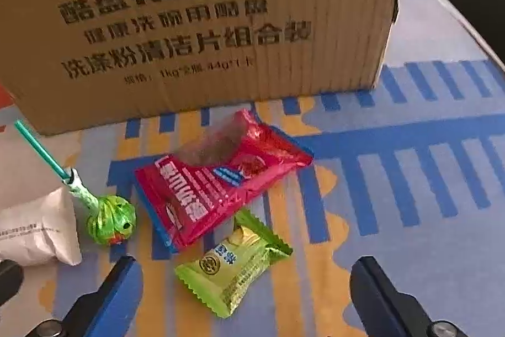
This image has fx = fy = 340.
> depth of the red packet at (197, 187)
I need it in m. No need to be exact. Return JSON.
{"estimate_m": 0.16}
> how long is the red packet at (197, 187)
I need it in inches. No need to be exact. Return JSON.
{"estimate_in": 3}
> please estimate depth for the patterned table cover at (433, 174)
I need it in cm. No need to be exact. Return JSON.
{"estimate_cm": 16}
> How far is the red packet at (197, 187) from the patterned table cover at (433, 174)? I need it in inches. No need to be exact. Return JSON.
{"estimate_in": 5}
